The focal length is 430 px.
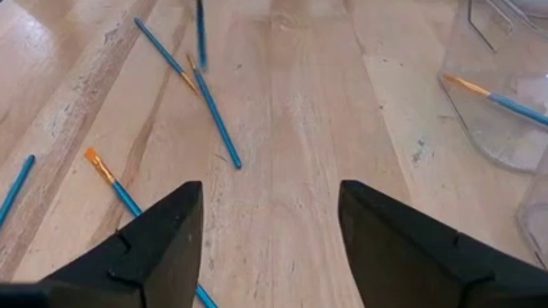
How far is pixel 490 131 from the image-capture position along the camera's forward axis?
14.29 inches

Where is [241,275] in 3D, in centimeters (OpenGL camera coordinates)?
(-1.9, -6.8, -24.0)

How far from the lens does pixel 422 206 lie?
29.6cm

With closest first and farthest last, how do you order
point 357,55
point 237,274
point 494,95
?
1. point 237,274
2. point 494,95
3. point 357,55

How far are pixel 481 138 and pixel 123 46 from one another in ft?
1.11

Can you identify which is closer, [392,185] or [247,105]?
[392,185]

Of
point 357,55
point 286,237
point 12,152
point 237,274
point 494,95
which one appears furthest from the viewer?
point 357,55

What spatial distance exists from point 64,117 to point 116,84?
2.28 inches

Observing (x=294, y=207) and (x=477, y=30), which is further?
(x=477, y=30)

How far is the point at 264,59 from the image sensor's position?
0.42 metres

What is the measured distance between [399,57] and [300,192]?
0.765 ft

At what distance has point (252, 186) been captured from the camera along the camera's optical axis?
0.953ft

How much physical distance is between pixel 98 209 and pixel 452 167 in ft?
0.83

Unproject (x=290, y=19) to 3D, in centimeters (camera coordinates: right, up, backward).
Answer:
(1.9, 16.1, -49.9)

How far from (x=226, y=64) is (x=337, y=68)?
110 millimetres

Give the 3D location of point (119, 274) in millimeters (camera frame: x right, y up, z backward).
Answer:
(-22, -17, -59)

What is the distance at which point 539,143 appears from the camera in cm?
35.7

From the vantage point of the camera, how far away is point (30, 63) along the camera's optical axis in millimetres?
374

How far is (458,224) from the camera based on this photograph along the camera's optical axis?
0.944ft

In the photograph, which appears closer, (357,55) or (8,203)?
(8,203)

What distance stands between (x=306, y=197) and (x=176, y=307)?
215mm

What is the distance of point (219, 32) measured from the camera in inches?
17.98

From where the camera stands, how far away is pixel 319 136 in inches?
13.31
